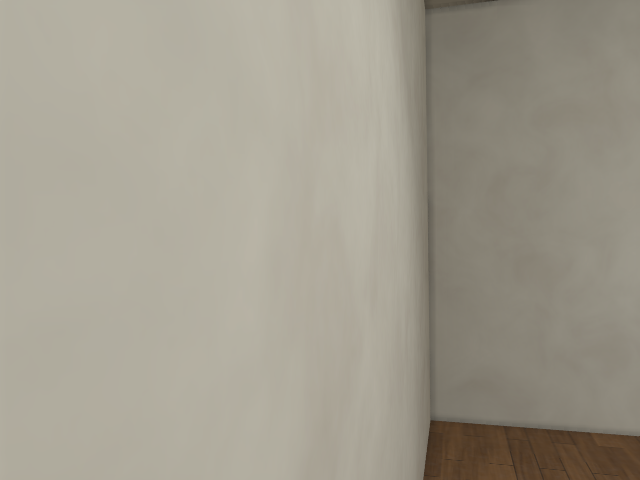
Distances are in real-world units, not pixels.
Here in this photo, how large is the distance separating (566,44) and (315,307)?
10.071 ft

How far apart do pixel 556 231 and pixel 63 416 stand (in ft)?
10.499

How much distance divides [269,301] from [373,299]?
23.40 inches

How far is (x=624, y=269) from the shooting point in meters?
2.937

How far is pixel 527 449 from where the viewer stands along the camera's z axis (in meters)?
2.779

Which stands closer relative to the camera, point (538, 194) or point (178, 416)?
point (178, 416)

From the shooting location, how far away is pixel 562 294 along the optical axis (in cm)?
302.3

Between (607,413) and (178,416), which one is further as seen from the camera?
(607,413)

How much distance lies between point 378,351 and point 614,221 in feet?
8.128

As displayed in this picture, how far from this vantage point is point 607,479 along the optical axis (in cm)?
243.3

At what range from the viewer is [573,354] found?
3.013 metres

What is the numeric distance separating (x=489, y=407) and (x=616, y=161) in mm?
1645

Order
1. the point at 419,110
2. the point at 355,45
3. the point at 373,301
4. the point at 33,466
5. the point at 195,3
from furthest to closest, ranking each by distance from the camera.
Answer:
1. the point at 419,110
2. the point at 373,301
3. the point at 355,45
4. the point at 195,3
5. the point at 33,466

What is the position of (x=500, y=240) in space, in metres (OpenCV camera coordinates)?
(1.105, 0.003, 3.106)

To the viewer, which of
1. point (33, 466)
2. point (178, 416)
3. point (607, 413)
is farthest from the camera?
point (607, 413)

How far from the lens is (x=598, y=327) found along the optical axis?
2976mm

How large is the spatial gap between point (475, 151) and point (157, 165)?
3085mm

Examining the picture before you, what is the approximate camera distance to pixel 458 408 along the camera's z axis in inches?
125.47

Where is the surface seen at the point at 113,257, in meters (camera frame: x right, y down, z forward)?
(-0.098, 0.008, 0.241)

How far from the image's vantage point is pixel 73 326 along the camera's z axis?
21.5 cm

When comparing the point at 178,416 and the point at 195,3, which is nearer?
the point at 178,416

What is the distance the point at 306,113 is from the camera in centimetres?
56.3

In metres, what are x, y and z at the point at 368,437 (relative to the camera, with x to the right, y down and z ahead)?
(0.090, 0.365, 0.937)
